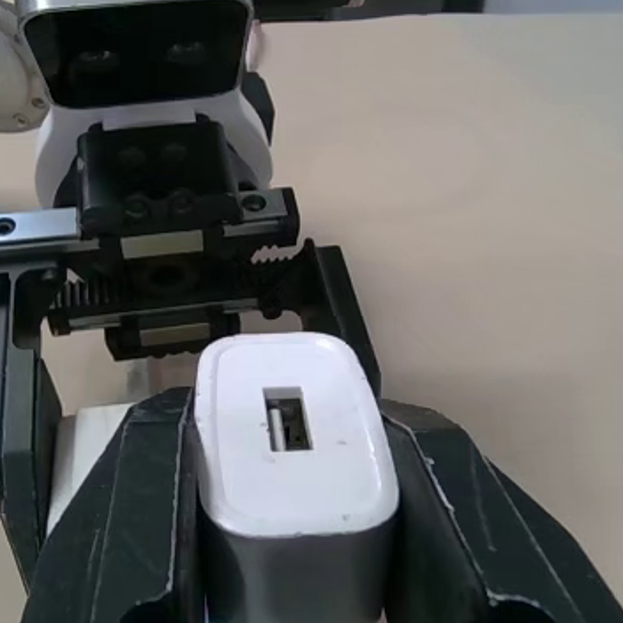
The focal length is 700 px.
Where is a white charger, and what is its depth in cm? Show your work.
Location: (297, 480)
Endpoints: (206, 542), (391, 533)
Size in the image = sqrt((391 - 206)^2 + (542 - 533)^2) = 185 px
Real size: about 1.9 cm
Depth = focal length * real size / size in the image = 700 * 1.9 / 185 = 7.2 cm
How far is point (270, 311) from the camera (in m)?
0.180
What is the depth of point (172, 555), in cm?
6.2
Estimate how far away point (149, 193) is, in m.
0.157
